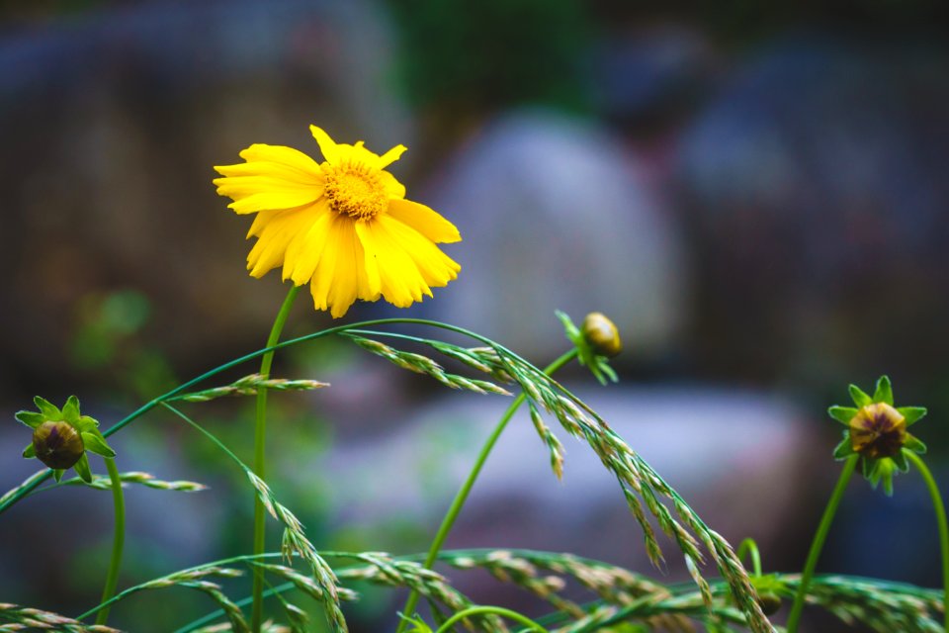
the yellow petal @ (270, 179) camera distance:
263 mm
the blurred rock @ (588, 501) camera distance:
1191 mm
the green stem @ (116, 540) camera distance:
256 mm
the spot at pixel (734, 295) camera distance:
1575 mm
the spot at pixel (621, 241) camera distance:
1541 mm
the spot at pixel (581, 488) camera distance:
1200 mm
